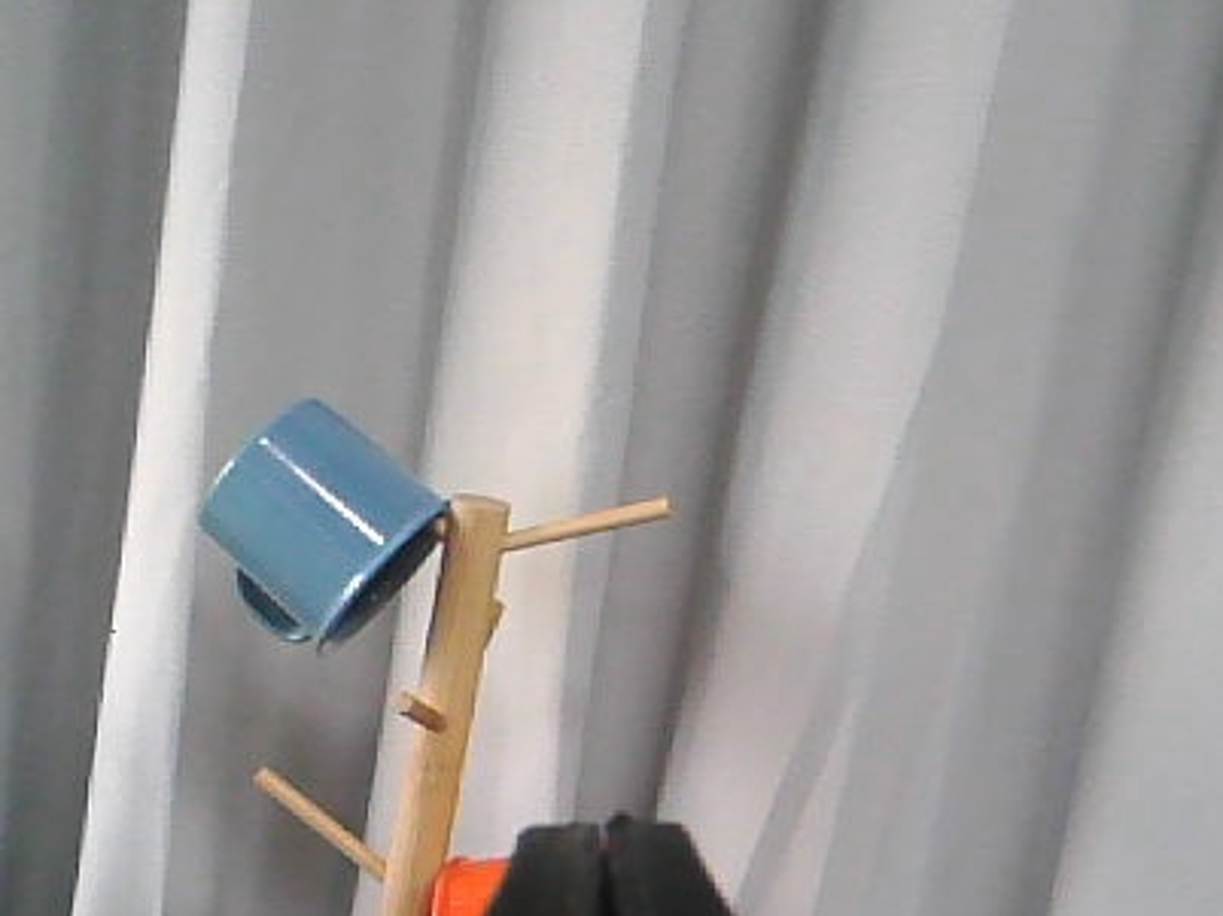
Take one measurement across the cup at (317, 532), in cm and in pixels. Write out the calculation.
Actual size ≈ 7.6 cm
Opposite edges: (228, 462), (393, 592)
Size in the image = √((393 − 228)² + (592 − 462)²) = 210 px
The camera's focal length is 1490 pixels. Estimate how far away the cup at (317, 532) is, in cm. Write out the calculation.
Depth = focal length × actual size ÷ size in the image = 1490 × 7.6 ÷ 210 = 53.9 cm
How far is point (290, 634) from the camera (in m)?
0.576
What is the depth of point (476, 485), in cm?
66.4
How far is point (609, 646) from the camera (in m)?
0.677
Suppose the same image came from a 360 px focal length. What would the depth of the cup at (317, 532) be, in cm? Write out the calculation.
Depth = focal length × actual size ÷ size in the image = 360 × 7.6 ÷ 210 = 13.0 cm
